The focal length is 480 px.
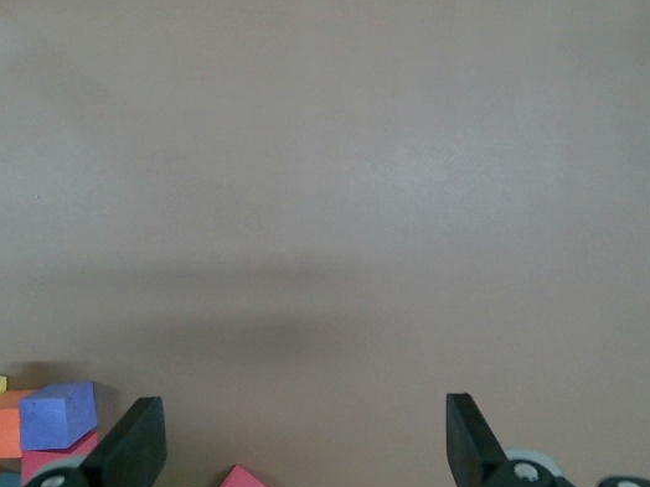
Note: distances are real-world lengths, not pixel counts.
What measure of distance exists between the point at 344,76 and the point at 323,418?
435mm

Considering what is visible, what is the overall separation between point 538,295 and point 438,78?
29.8 centimetres

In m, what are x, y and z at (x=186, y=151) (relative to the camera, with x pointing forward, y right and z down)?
(0.616, -0.177, -0.118)

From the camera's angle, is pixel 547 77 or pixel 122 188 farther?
pixel 122 188

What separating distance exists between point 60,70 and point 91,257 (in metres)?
0.248

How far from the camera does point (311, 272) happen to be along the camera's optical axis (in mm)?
611

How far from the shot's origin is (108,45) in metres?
0.617

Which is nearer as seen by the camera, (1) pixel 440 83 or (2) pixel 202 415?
(1) pixel 440 83

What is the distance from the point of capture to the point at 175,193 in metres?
0.620

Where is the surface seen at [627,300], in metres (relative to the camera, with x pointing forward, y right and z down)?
(0.583, 0.374, 0.071)

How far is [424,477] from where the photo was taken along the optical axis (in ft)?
2.019

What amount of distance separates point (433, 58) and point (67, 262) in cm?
53.9

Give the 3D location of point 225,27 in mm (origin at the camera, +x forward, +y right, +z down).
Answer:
(603, -127, -275)

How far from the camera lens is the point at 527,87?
578mm

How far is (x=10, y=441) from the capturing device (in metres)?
0.581

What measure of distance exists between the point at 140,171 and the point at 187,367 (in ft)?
0.856

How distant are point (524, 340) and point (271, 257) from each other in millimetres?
334

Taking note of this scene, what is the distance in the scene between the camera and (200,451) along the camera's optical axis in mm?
636

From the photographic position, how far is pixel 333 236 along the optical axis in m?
0.607

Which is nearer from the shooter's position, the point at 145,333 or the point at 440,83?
the point at 440,83

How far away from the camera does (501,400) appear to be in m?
0.602
